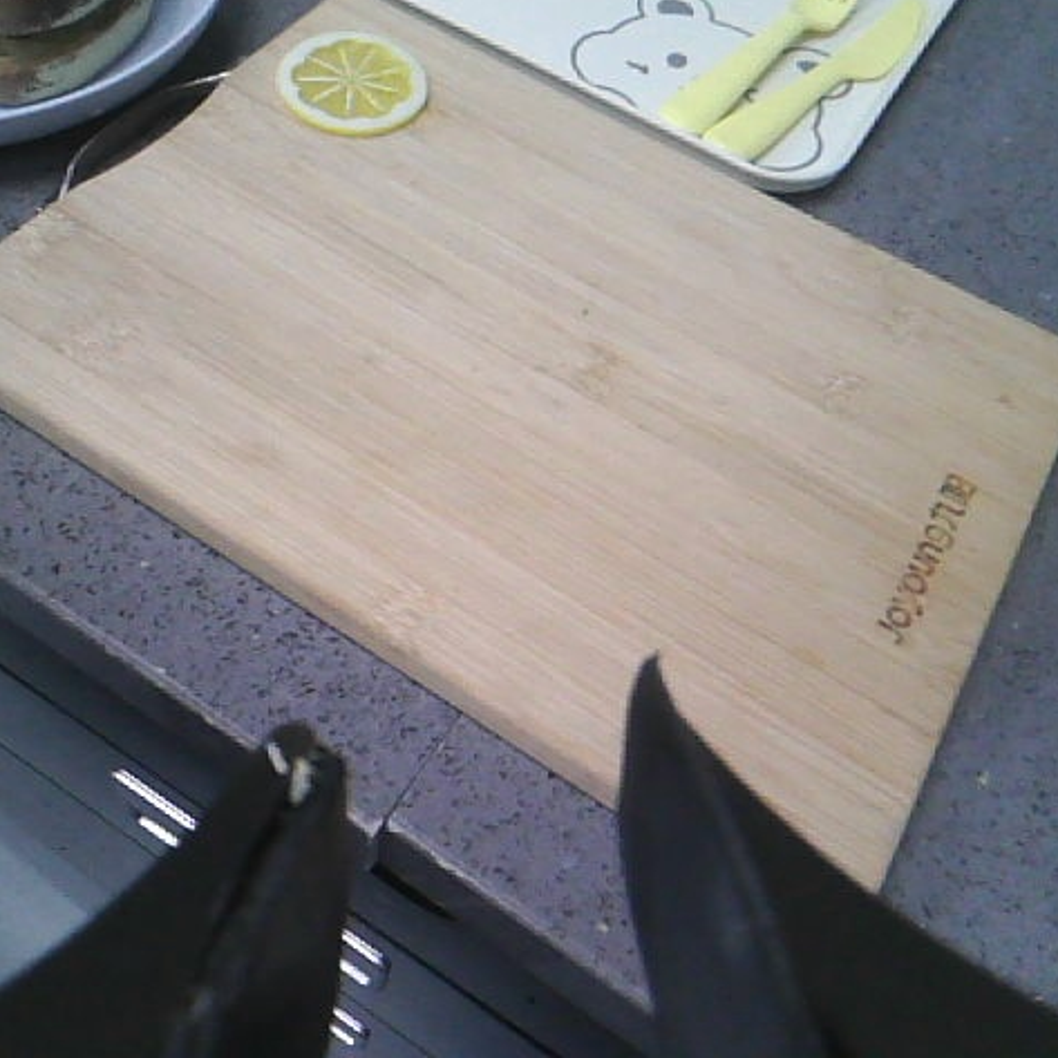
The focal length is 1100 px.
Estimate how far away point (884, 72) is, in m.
0.493
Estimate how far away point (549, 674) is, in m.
0.306
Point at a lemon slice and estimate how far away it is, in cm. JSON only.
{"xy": [352, 83], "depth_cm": 42.8}
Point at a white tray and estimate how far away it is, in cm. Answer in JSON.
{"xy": [625, 41], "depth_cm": 49.0}
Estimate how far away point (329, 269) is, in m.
0.379
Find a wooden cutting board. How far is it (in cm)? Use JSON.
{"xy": [549, 408], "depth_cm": 35.7}
